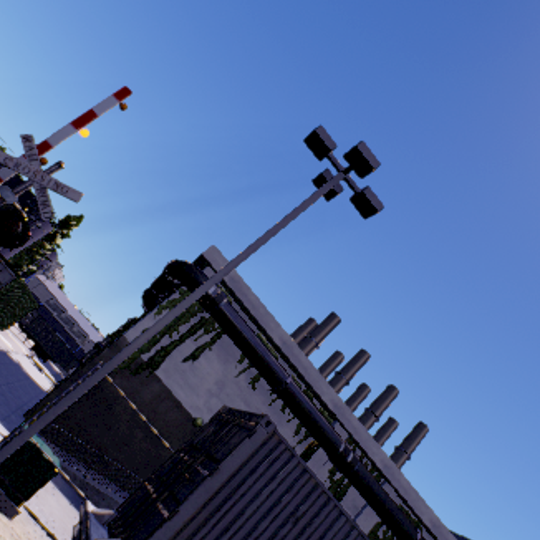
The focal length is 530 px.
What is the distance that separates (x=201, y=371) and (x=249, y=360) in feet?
7.73

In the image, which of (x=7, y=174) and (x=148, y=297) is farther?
(x=148, y=297)

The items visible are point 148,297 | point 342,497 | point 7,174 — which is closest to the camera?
point 7,174

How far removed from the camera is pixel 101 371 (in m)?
9.96

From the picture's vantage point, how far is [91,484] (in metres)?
19.9

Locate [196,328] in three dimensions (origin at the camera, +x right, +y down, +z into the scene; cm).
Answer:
(-338, 274, 2535)

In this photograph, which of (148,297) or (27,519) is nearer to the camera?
(27,519)

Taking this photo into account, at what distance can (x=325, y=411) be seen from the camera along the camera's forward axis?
88.1 ft

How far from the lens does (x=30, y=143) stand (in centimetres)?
1182

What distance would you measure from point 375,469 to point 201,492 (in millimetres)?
21881

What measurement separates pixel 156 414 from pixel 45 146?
15.3m

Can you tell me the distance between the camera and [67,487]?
62.2 ft

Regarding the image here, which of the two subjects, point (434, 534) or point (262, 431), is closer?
point (262, 431)

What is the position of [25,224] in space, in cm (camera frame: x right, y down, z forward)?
(-508, -97, 1141)

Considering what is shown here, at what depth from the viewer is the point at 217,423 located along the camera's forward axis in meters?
9.18

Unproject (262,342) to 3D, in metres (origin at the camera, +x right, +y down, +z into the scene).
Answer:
(-0.28, 3.52, 26.38)

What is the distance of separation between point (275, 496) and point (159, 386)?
701 inches

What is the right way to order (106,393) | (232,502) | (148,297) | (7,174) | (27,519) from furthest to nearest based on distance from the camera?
(148,297) → (106,393) → (27,519) → (7,174) → (232,502)

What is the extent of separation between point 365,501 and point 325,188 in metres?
19.9

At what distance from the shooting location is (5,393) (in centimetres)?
2291

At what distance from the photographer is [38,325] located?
7071cm

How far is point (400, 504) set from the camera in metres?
27.0

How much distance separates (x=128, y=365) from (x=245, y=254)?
562 inches
